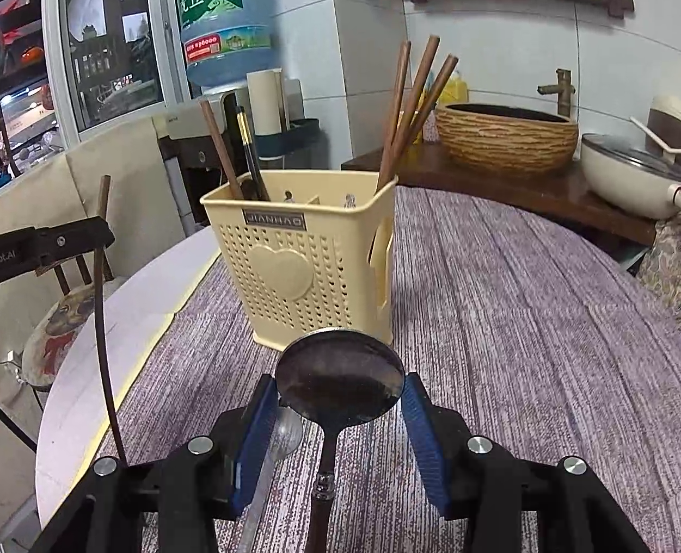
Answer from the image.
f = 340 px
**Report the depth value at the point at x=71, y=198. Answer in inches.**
27.8 in or so.

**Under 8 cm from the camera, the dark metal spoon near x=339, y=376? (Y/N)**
N

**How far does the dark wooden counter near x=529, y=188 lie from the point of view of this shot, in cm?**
Approximately 61.4 cm.

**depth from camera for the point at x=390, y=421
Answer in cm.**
23.8 cm from the camera.

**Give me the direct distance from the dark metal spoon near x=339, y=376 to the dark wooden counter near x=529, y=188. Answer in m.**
Somewhere around 0.681 m.

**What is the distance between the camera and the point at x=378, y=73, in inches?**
Looks like 35.1 in.

